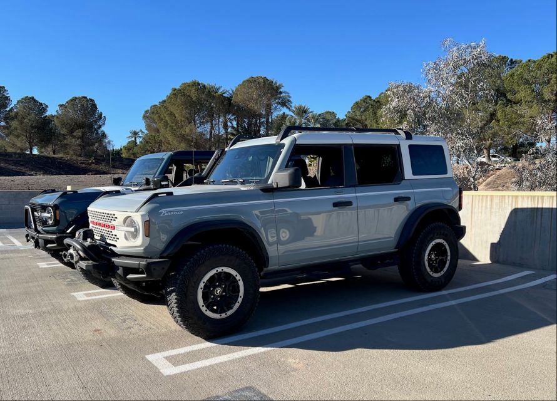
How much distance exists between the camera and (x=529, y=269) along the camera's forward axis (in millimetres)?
7363

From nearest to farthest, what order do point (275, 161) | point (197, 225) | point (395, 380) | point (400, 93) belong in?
1. point (395, 380)
2. point (197, 225)
3. point (275, 161)
4. point (400, 93)

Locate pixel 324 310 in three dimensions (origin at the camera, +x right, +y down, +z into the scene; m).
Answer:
(0.57, 1.36, 5.35)

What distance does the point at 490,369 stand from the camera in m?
3.57

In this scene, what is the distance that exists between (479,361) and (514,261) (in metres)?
4.73

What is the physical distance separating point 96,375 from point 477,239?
285 inches

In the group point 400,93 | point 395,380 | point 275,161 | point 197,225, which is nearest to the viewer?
point 395,380

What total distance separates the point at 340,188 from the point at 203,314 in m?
2.21

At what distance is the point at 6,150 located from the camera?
46812mm

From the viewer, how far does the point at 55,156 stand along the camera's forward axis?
4234cm

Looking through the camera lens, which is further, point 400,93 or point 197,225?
point 400,93

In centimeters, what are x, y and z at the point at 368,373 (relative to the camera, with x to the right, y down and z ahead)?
(75, 143, 359)

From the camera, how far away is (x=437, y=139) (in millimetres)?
6516

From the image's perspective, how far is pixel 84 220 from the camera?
23.3 ft

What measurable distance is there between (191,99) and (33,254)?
2798 cm

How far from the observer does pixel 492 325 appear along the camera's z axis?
464cm

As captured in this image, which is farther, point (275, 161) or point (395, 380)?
point (275, 161)

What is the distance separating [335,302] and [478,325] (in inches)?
69.1

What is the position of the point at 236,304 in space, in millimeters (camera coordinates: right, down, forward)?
(-436, 1076, 4473)

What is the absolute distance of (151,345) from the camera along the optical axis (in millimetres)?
4293

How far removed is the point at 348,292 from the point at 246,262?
2299 mm

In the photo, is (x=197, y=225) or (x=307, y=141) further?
(x=307, y=141)

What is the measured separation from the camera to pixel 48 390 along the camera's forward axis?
133 inches
